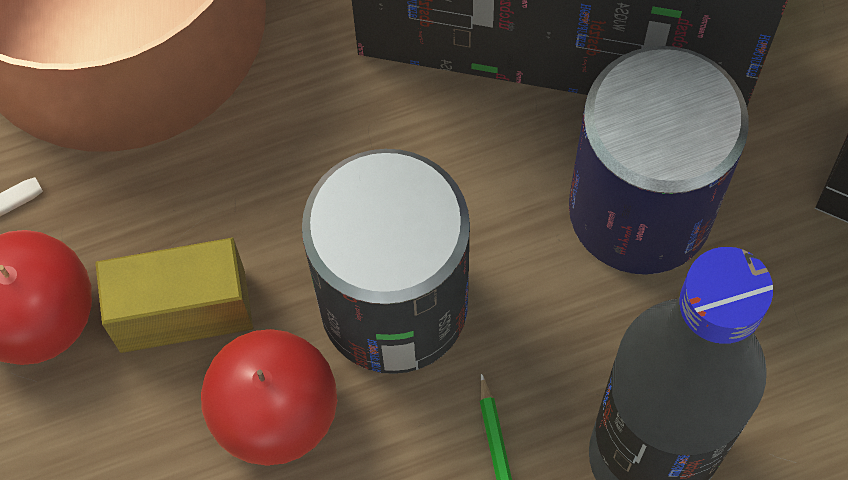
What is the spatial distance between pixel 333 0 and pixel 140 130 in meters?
0.132

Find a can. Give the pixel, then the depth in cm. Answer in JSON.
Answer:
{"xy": [389, 259], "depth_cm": 67.3}

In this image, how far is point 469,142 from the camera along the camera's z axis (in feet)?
2.676

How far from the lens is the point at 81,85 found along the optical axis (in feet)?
2.442

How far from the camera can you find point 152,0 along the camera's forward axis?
2.779 feet

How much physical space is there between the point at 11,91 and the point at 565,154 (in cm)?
28.3

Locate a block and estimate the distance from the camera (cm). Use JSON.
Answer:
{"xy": [174, 295], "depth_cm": 73.6}

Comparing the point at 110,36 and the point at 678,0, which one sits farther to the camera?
the point at 110,36

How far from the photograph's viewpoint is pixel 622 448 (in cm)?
66.6

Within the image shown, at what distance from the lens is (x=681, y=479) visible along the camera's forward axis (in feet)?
2.205

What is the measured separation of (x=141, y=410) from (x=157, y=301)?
63 mm

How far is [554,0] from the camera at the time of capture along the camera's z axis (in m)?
0.744

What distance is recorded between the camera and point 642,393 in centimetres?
60.7

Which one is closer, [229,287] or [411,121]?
[229,287]

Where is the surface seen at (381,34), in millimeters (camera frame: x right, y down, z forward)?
(-22, -107, 810)

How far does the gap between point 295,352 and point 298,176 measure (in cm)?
12.6

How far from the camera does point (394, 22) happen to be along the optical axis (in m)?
0.795

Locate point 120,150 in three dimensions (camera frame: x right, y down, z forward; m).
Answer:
(-0.160, -0.047, 0.817)
